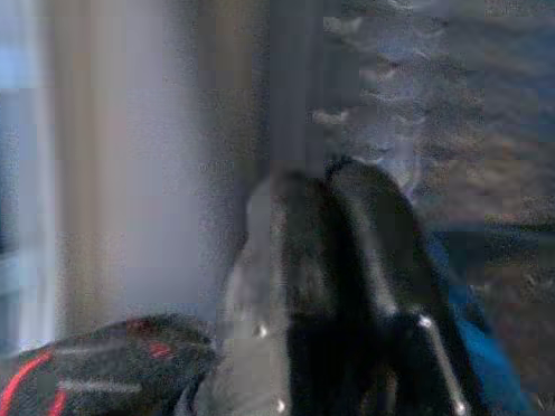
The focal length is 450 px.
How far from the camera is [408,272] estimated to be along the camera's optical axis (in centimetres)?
6.1

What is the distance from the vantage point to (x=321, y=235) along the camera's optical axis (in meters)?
0.065

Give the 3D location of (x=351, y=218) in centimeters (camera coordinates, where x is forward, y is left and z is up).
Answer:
(6.9, -1.1, -0.2)

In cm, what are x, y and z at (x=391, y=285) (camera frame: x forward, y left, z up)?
(6.0, -1.5, -1.0)

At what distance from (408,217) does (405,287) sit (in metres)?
0.013

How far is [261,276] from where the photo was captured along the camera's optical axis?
0.061 m

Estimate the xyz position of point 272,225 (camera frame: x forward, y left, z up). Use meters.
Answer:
(0.066, 0.001, -0.002)

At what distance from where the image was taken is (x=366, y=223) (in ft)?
0.220

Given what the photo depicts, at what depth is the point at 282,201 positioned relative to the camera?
0.068 meters

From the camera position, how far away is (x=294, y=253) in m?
0.061

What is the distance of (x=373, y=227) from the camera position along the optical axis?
0.066 meters

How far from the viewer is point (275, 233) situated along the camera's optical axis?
64mm

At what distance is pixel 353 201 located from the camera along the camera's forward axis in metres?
0.071
